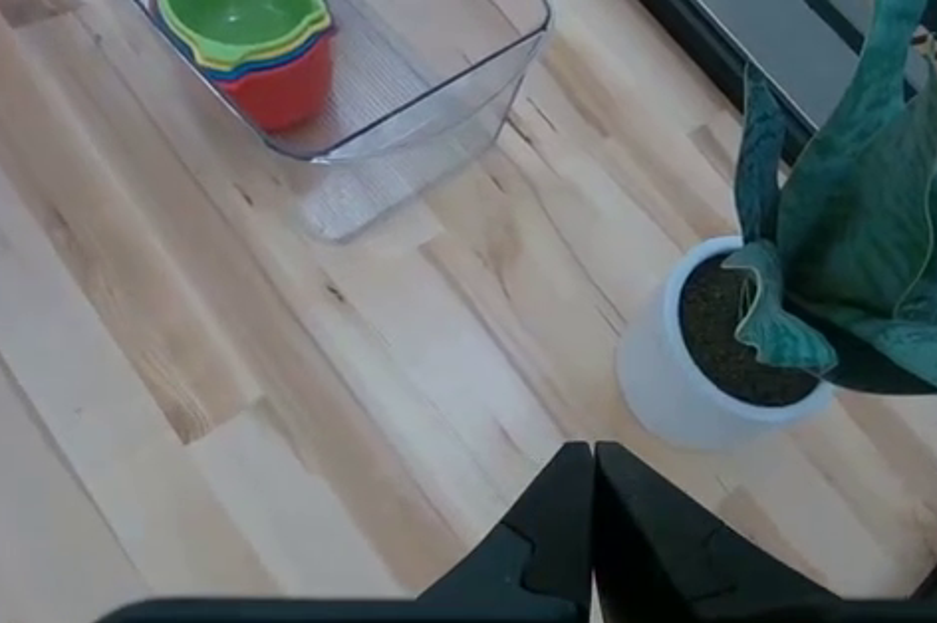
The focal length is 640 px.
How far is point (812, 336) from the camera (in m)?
0.18
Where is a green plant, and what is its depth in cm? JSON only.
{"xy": [920, 266], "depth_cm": 18.8}
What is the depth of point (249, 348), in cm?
33.0
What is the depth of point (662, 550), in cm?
6.8
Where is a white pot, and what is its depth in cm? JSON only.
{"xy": [681, 407], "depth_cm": 31.5}
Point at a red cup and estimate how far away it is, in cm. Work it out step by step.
Position in the image: (276, 96)
Edges: (242, 111), (333, 70)
Size in the image = sqrt((333 - 242)^2 + (111 - 70)^2) = 100 px
Real size: about 5.7 cm
Distance from the camera = focal length * real size / size in the image = 640 * 5.7 / 100 = 36.5 cm
